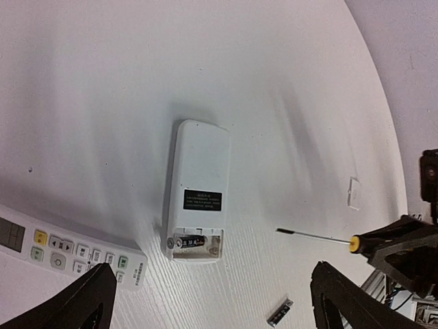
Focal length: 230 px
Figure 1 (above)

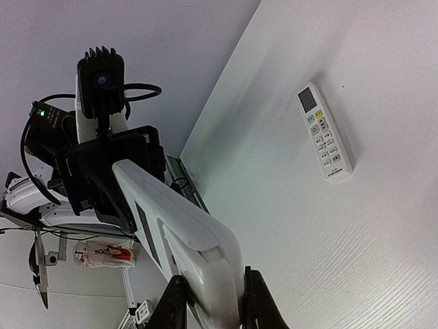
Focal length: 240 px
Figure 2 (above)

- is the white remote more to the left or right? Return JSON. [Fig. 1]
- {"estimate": "left"}
